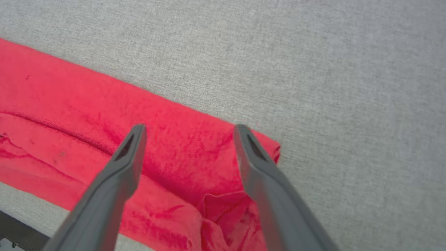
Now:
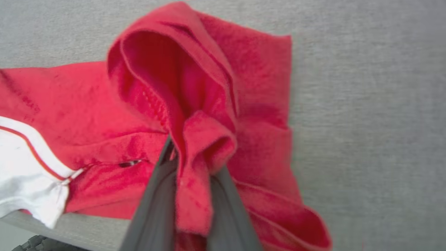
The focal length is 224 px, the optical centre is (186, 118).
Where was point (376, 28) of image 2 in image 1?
[331, 105]
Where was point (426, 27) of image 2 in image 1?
[370, 116]
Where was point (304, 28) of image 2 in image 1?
[275, 85]
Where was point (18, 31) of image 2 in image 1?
out of view
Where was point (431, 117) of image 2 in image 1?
[349, 191]
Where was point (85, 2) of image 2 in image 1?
out of view
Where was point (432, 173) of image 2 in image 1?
[336, 236]
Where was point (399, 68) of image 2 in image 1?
[338, 144]
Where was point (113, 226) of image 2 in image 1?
[58, 213]
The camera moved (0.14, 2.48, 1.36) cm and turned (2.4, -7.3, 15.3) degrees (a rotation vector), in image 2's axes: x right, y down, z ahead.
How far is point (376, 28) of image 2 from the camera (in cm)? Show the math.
Match in image 1: (331, 105)
Lens distortion: too large to triangulate
Estimated depth: about 14.7 cm
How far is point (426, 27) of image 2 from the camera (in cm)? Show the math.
Match in image 1: (370, 116)
Lens distortion: too large to triangulate
Estimated depth: about 13.8 cm
